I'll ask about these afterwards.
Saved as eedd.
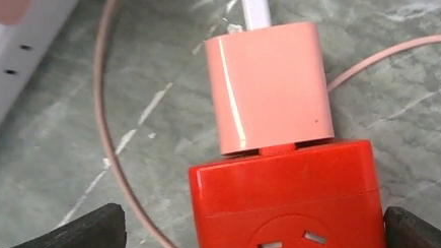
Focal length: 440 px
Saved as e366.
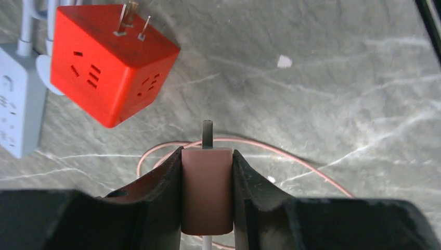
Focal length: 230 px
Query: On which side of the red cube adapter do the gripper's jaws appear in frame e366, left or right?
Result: Right.
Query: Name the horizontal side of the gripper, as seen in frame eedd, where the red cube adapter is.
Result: Right.
